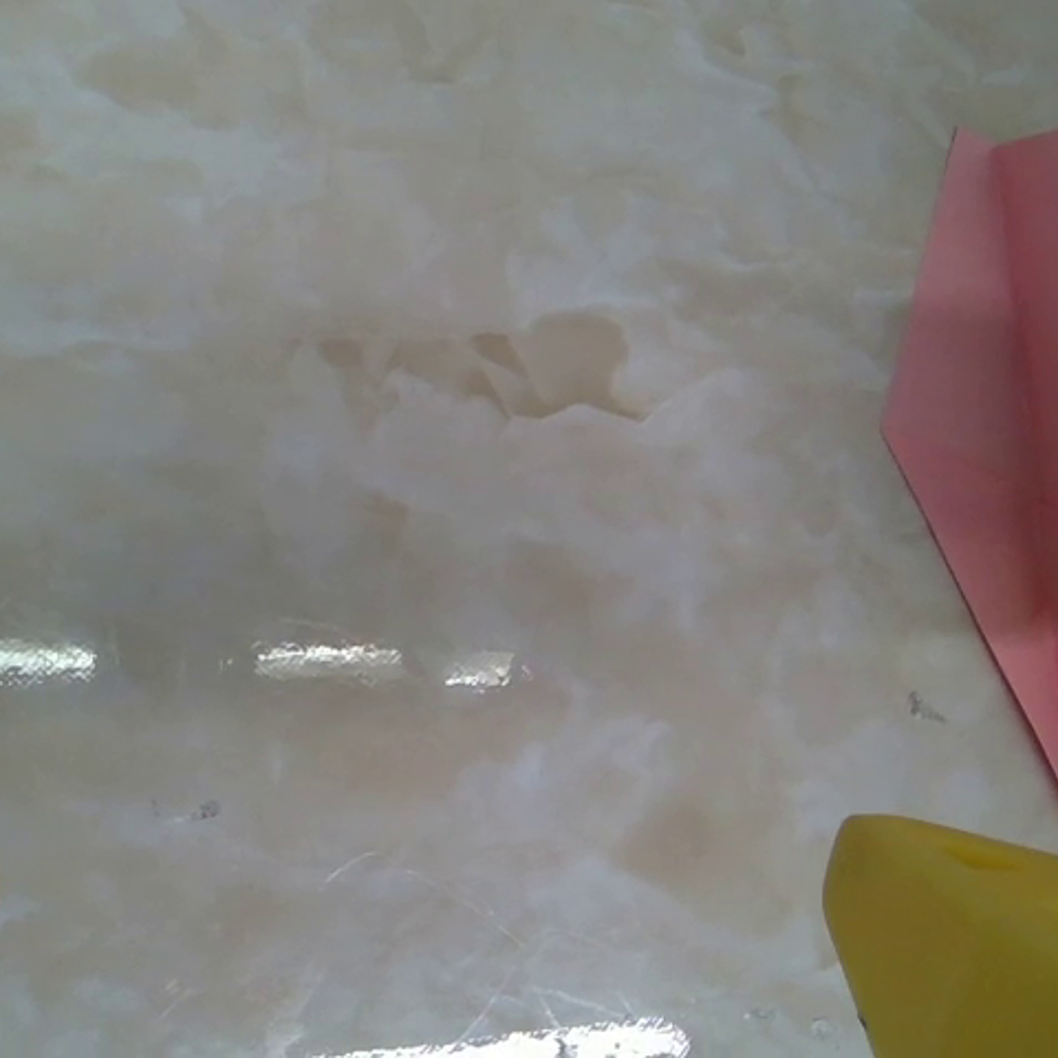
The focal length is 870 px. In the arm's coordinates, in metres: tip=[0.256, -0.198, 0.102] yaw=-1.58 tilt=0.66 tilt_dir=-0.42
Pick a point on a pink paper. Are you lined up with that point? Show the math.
Pink paper: at (1001, 428)
Where the gripper would land, going straight down: (275, 761)
Offset right in the picture ≈ 0.198 m
Offset up in the picture ≈ 0.085 m
Picture right, in the arm's axes = (cos(yaw), sin(yaw)) = (cos(-1.58), sin(-1.58)) = (-0.009, -1.000)
Picture up, in the arm's axes = (-sin(yaw), cos(yaw)) = (1.000, -0.009)
Move = offset right · picture right + offset up · picture up = 0.198 · (-0.009, -1.000) + 0.085 · (1.000, -0.009) = (0.083, -0.199) m
Target = tip + move = (0.256, -0.198) + (0.083, -0.199) = (0.339, -0.397) m
Length of the move = √(0.083² + (-0.199)²) = 0.216 m
Lined up (within 0.02 m)? 0.216 ≥ 0.02, so no
